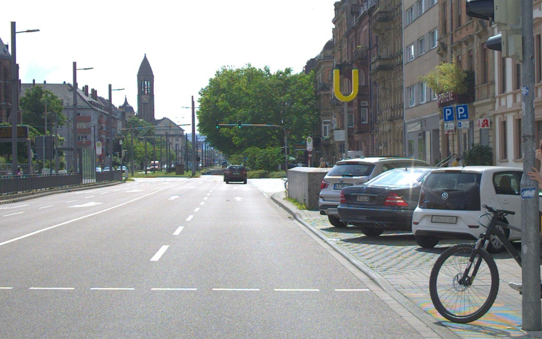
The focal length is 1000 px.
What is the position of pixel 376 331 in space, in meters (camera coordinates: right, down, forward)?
(0.96, 1.45, 9.05)

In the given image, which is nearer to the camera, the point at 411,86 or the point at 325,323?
the point at 325,323

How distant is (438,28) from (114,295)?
195ft

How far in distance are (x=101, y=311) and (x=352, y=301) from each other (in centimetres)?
275

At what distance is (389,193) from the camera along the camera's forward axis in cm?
1926

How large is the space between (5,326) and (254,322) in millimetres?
2298

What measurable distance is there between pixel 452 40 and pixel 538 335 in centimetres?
5559

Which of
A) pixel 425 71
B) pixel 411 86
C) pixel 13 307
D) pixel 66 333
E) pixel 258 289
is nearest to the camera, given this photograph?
pixel 66 333

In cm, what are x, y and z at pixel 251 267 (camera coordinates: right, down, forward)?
(-28, 142, 1456)

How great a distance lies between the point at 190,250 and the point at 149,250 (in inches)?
27.6

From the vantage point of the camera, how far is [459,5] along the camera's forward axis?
60.8 meters

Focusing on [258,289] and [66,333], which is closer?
[66,333]

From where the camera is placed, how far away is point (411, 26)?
258 ft

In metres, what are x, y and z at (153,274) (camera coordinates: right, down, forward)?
(-1.58, 1.40, 13.44)

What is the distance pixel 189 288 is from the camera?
1206 centimetres

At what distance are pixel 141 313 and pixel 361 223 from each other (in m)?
10.4

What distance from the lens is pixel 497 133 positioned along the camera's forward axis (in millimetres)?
52075

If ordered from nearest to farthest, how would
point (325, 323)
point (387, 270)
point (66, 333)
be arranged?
point (66, 333) → point (325, 323) → point (387, 270)

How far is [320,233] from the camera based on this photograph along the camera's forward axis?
2200 centimetres

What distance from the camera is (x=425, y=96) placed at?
245 feet

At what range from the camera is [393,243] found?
19.0 m

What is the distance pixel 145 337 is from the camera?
8.57 m
